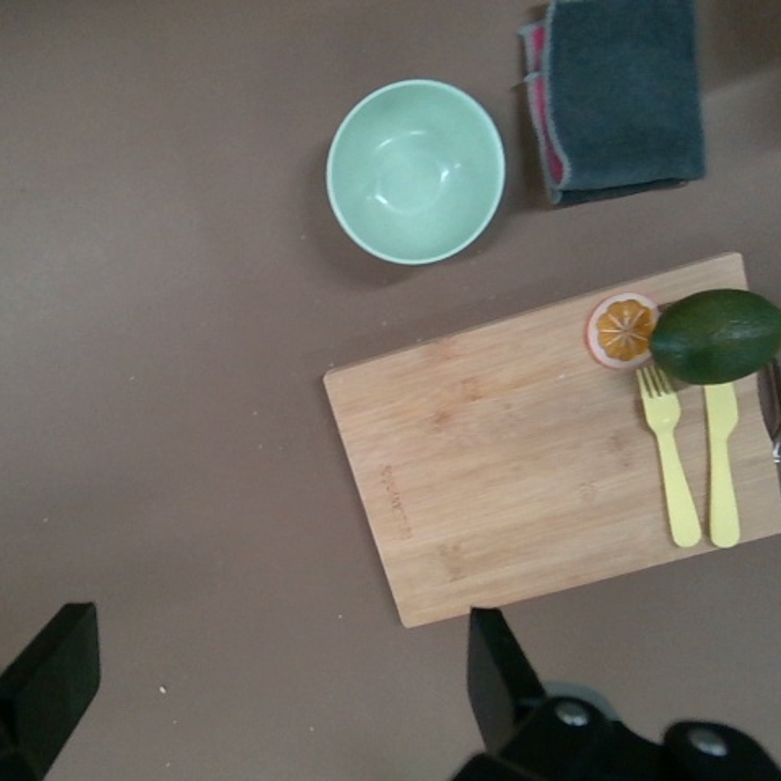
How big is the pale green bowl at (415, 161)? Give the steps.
Actual size: about 12.1 cm
Opposite edges: (416, 80), (416, 264)
Size in the image = 264 - 80 = 184 px
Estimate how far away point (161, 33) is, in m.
0.47
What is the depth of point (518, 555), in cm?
53.0
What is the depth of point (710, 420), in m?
0.49
